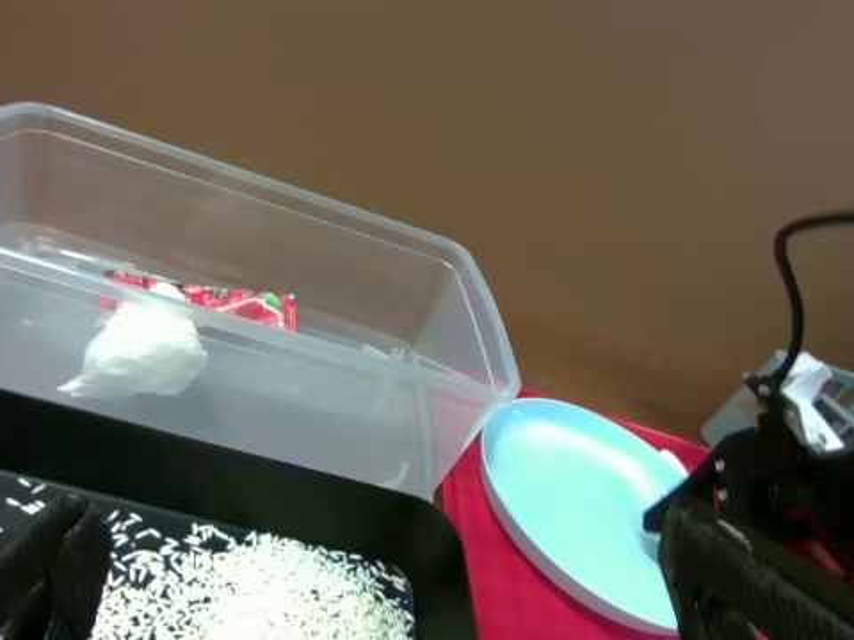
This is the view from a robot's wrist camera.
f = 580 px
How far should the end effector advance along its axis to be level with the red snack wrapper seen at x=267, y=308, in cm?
30.9 cm forward.
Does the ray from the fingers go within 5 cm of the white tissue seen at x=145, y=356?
no
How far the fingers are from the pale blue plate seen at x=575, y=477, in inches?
Roughly 13.7 in.
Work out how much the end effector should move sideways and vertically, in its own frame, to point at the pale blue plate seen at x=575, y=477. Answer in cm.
Move the gripper 13.4 cm right and 20.5 cm down.
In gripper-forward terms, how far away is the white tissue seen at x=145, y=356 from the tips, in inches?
6.0 in or so.
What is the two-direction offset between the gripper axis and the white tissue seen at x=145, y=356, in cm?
To center the white tissue seen at x=145, y=356 on the tool axis, the gripper moves 10.7 cm left and 5.5 cm down.
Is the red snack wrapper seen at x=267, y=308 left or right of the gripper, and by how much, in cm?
About 8.6 cm left, I think.
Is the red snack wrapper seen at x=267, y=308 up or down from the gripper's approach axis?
Move the gripper down.
